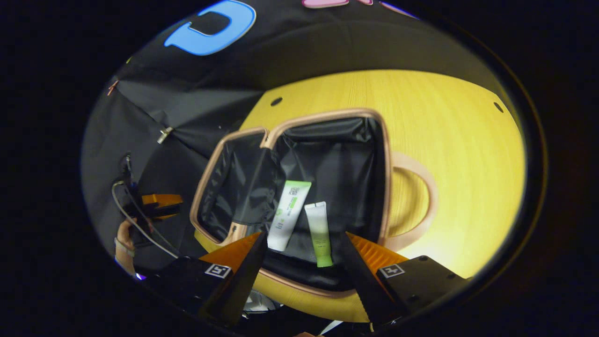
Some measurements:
> Of the spot at pixel (225,268) and the suitcase at (323,127), which has the smaller depth?
The spot at pixel (225,268)
> For this image, determine the depth of the spot at pixel (214,259). Measure in millimeters. Roughly is fine.
About 76 millimetres
> Check which of the spot at pixel (348,81) and the spot at pixel (279,230) is farther from the camera.
The spot at pixel (348,81)
